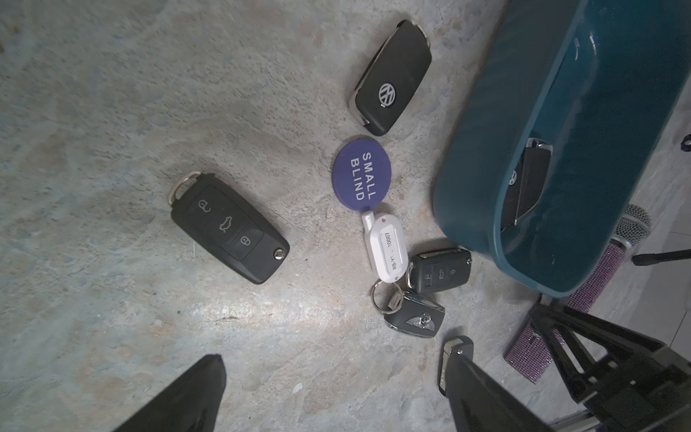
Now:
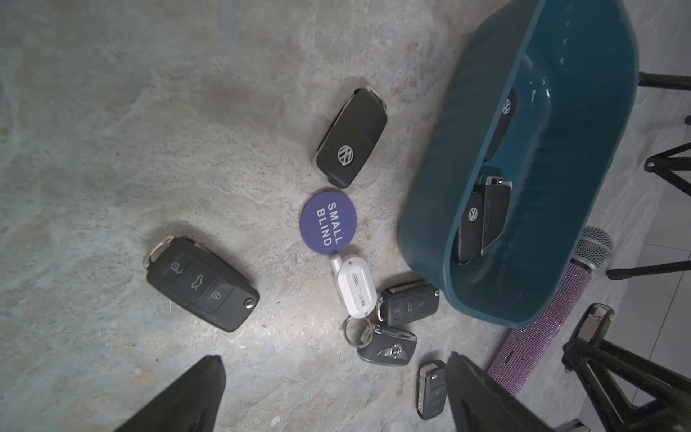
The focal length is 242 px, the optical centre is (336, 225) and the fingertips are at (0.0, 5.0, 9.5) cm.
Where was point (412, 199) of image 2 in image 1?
[449, 158]
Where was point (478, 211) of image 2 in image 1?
[517, 175]
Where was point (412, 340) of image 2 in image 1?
[441, 311]
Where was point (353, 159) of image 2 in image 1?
[394, 101]
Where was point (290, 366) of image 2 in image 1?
[315, 330]
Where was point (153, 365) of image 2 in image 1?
[174, 318]
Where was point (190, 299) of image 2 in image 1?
[218, 242]
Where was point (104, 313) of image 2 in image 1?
[124, 254]
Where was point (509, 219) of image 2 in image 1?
[546, 187]
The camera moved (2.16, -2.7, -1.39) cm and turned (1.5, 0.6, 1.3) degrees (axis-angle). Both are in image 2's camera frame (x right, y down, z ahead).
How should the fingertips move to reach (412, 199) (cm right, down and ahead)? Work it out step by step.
In image 1: (449, 158)
Lens distortion: small
Corrected for the turn = (449, 158) rotated by (-1.5, -0.6, -1.3) degrees = (444, 163)
Parallax in y = 163 - 199 = -36 px
Pixels from centre = 163 - 225 = -62 px
Depth = (focal length * move down - pixels from centre * move ahead) / parallax = (242 * (-2.7) - (-62) * (-1.39)) / (-36) = (-653.4 - 86.18) / (-36) = -739.58 / (-36) = 20.5 cm
Right of the camera: about 6.4 cm
Down from the camera: about -2.0 cm
From the fingertips = (right, down, depth) - fingertips = (6.4, -2.0, 20.5) - (0.0, 5.0, 9.5) = (6.4, -7.0, 11.0) cm
If I closed now, would that point be between the fingertips? no
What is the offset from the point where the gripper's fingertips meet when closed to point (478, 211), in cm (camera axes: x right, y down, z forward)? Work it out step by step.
In image 1: (517, 175)
Lens distortion: small
Corrected for the turn = (517, 175) rotated by (-1.5, -0.6, -1.3) degrees = (511, 178)
Parallax in x = 511 - 478 = 33 px
Pixels from centre = 511 - 336 = 175 px
Depth = (focal length * move right - pixels from centre * move ahead) / parallax = (242 * 2.16 - 175 * (-1.39)) / 33 = (522.72 - (-243.25)) / 33 = 765.97 / 33 = 23.2 cm
Right of the camera = (x - centre x) * depth / focal length = (478 - 336) * 23.2 / 242 = 13.6 cm
Down from the camera = (y - centre y) * depth / focal length = (211 - 225) * 23.2 / 242 = -1.3 cm
From the fingertips = (right, down, depth) - fingertips = (13.6, -1.3, 23.2) - (0.0, 5.0, 9.5) = (13.6, -6.3, 13.7) cm
If I closed now, would that point be between the fingertips? no
